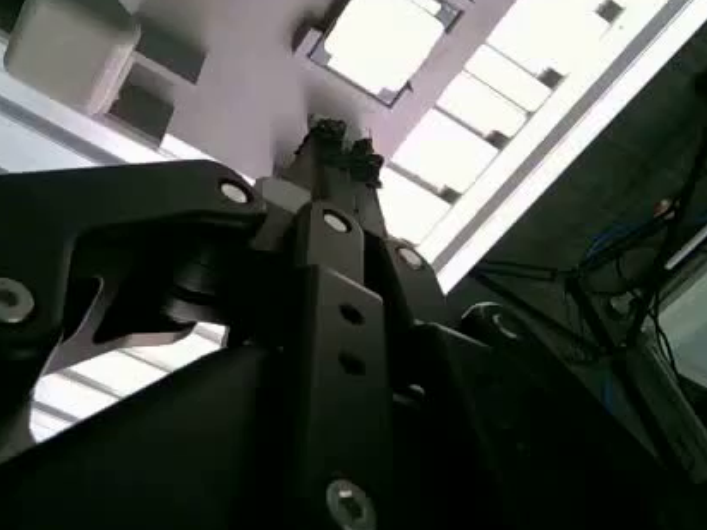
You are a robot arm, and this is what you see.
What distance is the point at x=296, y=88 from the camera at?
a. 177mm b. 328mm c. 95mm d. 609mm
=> b.
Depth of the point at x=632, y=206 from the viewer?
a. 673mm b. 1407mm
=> b.
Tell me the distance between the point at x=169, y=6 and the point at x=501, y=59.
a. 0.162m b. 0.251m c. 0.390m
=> a.
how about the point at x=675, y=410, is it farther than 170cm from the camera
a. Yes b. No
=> b.
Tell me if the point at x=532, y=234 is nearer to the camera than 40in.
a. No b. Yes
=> a.
